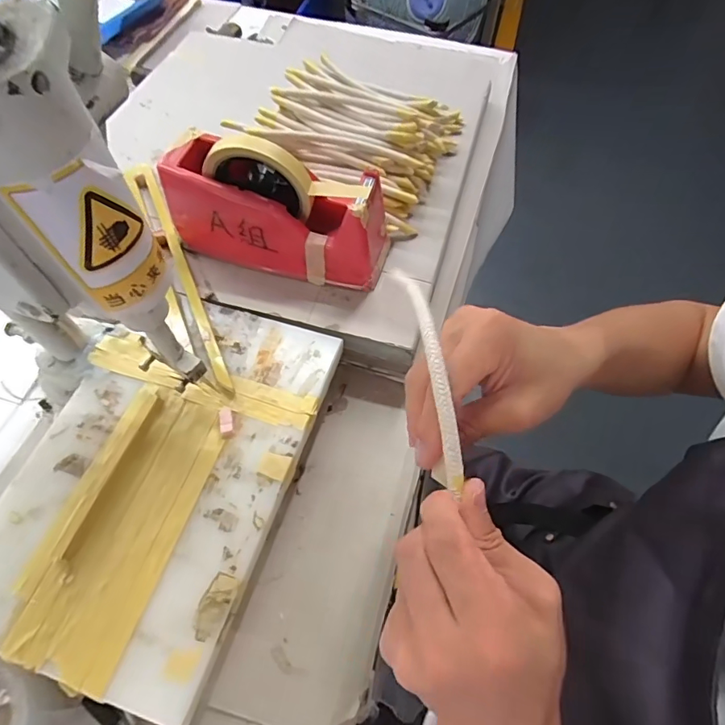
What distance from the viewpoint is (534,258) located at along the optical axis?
1611 millimetres

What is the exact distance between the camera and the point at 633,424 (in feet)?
1.981

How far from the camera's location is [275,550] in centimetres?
40.3

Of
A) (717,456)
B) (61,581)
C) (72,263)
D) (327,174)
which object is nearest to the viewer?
(72,263)

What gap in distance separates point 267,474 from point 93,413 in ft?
0.516

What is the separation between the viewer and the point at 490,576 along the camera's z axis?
0.665 ft

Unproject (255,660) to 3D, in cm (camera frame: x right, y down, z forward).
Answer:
(-8.0, 22.5, 36.3)

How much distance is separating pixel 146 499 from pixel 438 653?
0.257 meters

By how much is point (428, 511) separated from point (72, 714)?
300 millimetres

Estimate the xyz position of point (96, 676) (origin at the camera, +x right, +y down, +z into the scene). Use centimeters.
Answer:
(-17.0, 20.1, 31.1)

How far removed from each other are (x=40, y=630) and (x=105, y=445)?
12.7 cm

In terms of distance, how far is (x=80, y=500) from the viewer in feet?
1.179

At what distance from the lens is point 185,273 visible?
0.461m

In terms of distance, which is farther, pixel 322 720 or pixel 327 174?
pixel 327 174

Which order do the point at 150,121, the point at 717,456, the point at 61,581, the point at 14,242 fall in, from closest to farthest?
the point at 14,242
the point at 717,456
the point at 61,581
the point at 150,121

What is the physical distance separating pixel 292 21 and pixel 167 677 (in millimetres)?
839

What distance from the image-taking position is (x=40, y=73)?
0.177m

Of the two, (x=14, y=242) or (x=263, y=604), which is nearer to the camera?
(x=14, y=242)

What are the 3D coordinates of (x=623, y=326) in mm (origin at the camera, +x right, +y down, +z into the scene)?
(208, -28, 367)

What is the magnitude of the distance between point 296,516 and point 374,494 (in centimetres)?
7.1

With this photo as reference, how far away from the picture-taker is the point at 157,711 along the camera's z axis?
0.300m

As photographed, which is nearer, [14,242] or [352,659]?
[14,242]

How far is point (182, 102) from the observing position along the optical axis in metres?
0.602
